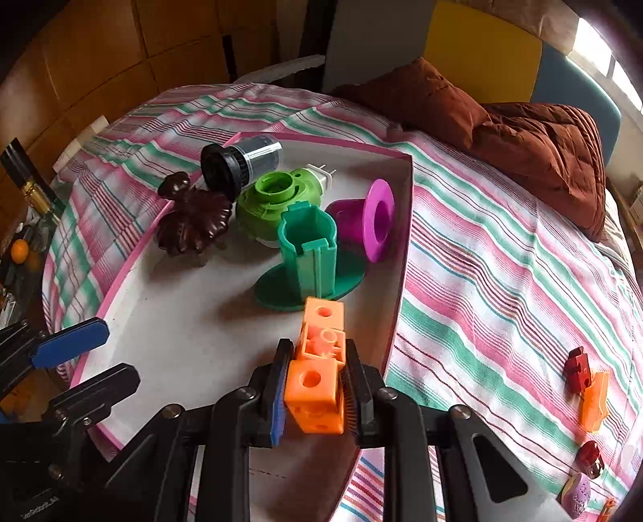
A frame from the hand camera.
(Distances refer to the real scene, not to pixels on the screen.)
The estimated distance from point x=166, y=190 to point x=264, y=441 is 15.0 cm.
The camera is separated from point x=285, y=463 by 11.3 cm.
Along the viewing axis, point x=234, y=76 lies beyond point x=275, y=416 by 77.4 cm.
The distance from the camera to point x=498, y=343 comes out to 14.9 cm.
